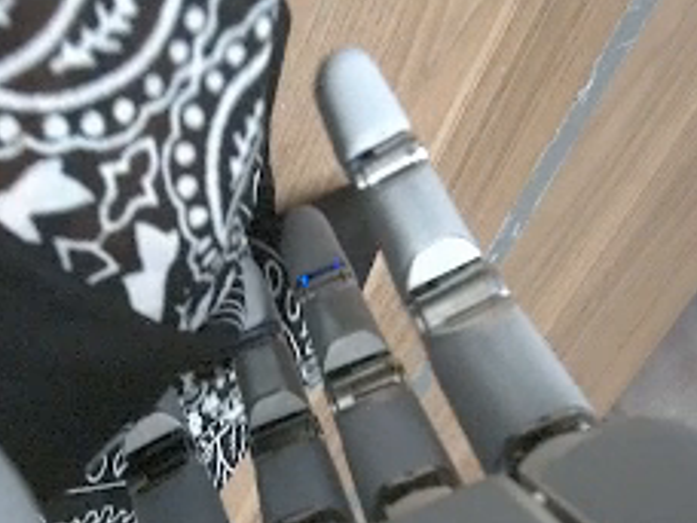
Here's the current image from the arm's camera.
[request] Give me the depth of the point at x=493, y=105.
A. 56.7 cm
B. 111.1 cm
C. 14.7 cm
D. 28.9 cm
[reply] D
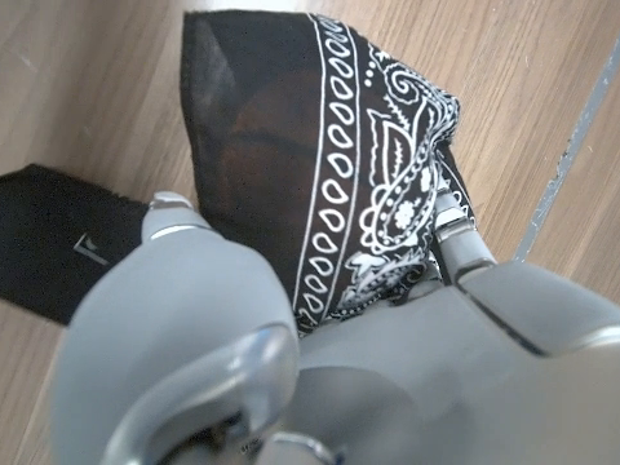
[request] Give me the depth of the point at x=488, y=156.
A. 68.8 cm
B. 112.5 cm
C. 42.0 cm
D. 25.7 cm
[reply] D
